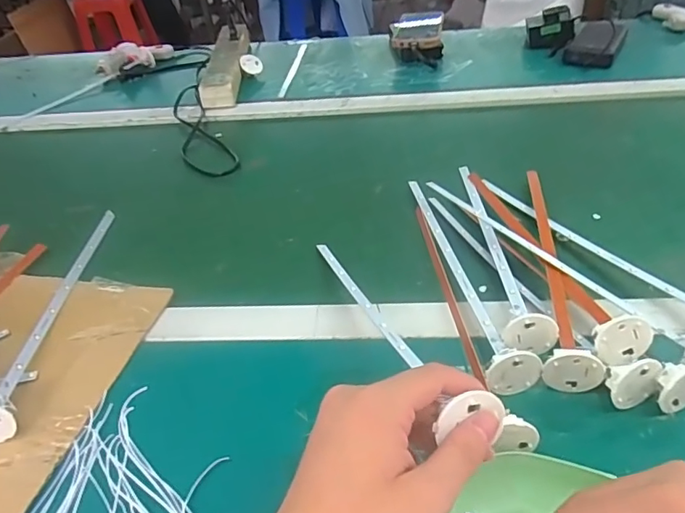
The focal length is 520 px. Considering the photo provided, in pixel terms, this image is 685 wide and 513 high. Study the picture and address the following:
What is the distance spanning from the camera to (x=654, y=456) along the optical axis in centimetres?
32.7

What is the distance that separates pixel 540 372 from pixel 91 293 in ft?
1.282

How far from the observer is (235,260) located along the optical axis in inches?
20.67

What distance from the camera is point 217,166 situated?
676 millimetres

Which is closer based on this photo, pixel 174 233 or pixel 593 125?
pixel 174 233

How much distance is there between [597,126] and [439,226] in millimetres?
306

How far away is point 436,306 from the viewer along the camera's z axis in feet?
1.425

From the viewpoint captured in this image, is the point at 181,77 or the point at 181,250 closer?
the point at 181,250

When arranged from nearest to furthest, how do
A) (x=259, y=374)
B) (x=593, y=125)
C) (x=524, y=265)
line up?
1. (x=259, y=374)
2. (x=524, y=265)
3. (x=593, y=125)

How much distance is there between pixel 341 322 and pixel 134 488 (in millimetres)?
191

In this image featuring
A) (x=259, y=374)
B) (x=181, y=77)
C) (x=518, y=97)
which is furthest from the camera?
(x=181, y=77)

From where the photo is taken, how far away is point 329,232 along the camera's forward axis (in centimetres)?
54.3

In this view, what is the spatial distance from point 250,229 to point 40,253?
0.223m

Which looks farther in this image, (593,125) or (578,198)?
(593,125)

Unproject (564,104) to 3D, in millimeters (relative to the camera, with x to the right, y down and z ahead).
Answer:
(313, -214, 737)

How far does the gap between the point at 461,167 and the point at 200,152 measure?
0.347 m

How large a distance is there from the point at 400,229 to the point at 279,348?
0.189 meters

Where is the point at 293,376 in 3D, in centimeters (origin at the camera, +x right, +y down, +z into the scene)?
(-3.7, 9.2, 39.8)

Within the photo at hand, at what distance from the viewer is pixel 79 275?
508mm

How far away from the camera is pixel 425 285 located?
470 mm

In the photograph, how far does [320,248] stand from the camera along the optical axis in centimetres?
52.1

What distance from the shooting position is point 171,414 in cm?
37.5

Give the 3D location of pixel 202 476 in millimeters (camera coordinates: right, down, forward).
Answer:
(-90, 143, 338)
